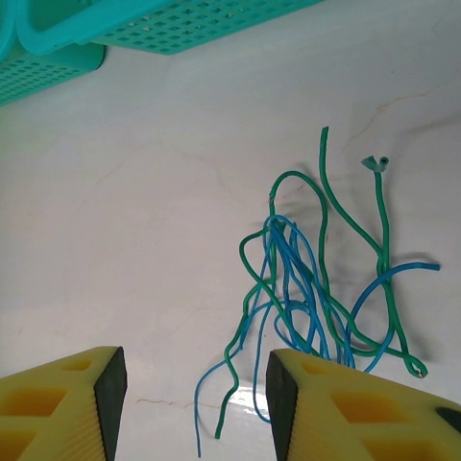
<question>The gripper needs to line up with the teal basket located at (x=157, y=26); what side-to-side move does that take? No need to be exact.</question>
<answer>left: 23 mm</answer>
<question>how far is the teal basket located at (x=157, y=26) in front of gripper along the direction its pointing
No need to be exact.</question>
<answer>184 mm</answer>
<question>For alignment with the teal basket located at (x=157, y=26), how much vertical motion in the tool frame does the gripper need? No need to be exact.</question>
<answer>up: 80 mm</answer>
